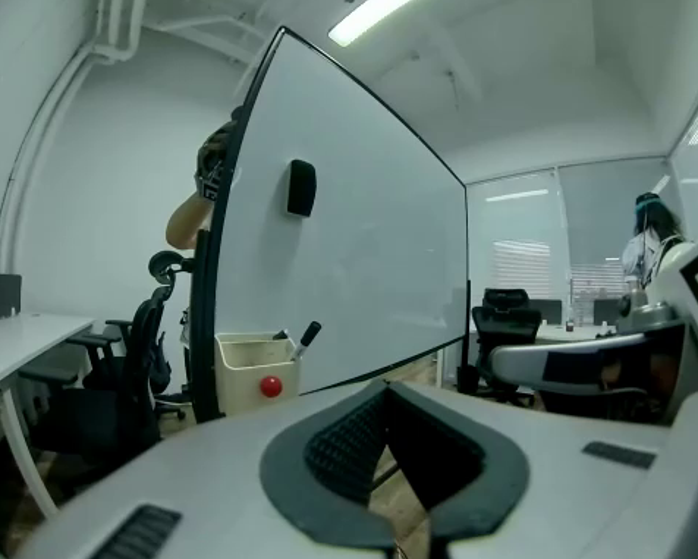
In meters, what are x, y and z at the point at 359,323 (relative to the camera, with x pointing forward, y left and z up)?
(0.570, -0.027, -0.115)

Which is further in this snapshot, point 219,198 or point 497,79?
point 497,79

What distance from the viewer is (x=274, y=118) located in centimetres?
39.8

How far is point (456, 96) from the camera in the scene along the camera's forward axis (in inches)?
83.47

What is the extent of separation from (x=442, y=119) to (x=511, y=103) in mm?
982

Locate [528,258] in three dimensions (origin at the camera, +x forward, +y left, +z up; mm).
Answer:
(1777, -1787, 201)

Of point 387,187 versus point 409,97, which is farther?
point 409,97

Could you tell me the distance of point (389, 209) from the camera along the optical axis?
653 mm

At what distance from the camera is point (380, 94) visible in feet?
7.732

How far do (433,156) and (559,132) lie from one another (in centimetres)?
221.5

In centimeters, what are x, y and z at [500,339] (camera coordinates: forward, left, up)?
(142.1, -114.3, -47.5)

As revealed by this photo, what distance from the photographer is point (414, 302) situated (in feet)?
2.453

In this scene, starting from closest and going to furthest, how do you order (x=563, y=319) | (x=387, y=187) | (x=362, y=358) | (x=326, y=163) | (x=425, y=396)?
1. (x=425, y=396)
2. (x=326, y=163)
3. (x=362, y=358)
4. (x=387, y=187)
5. (x=563, y=319)

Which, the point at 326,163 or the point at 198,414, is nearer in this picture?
the point at 198,414

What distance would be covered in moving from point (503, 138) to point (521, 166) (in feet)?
1.483

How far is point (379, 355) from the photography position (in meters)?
0.621

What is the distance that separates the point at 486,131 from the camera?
6.872 ft

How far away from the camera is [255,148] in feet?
1.250

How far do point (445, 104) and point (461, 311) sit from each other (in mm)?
2941

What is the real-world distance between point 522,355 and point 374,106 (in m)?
0.790

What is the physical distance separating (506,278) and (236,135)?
2.424 metres

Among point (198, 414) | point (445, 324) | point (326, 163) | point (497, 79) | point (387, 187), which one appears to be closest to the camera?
point (198, 414)

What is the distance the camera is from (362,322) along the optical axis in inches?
22.70
